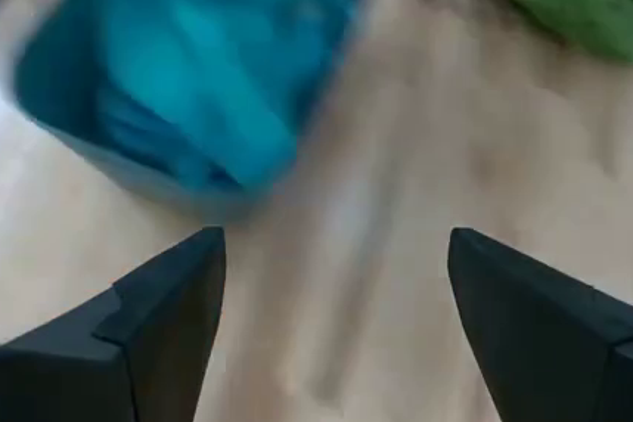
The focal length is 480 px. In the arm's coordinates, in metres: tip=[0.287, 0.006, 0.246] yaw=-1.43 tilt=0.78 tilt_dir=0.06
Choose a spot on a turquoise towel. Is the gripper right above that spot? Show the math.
Turquoise towel: pixel (211, 62)
Spot straight below the gripper: (288, 345)
Gap right in the picture: about -0.056 m
Gap up in the picture: about 0.166 m
Picture right, in the arm's axes = (cos(yaw), sin(yaw)) = (cos(-1.43), sin(-1.43)) = (0.140, -0.990)
Picture up, in the arm's axes = (-sin(yaw), cos(yaw)) = (0.990, 0.140)
Move = gap right * picture right + gap up * picture up = -0.056 * (0.140, -0.990) + 0.166 * (0.990, 0.140) = (0.157, 0.079) m
Goal = tip + move = (0.287, 0.006) + (0.157, 0.079) = (0.444, 0.085) m
Length of the move = sqrt(0.157^2 + 0.079^2) = 0.176 m
Lined up (within 0.02 m)? 0.176 >= 0.02, so no
